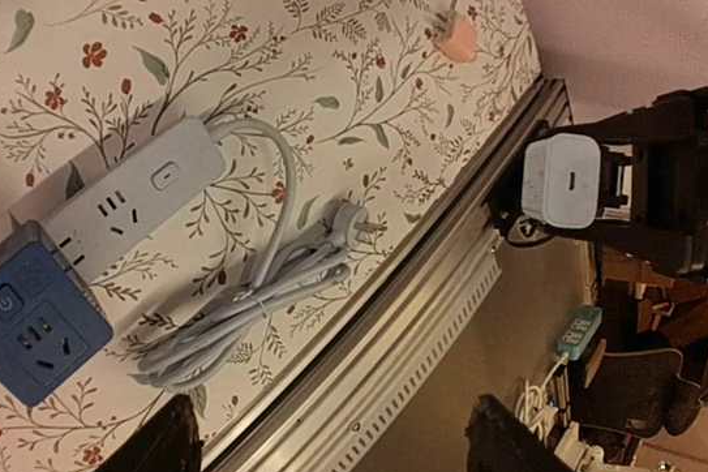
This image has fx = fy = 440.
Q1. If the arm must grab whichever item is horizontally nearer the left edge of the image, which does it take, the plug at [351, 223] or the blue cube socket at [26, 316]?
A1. the blue cube socket

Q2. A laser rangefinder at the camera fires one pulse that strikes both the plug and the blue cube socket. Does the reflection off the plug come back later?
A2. yes

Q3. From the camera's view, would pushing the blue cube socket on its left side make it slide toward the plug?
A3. yes

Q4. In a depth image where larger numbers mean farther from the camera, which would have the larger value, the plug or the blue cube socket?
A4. the plug

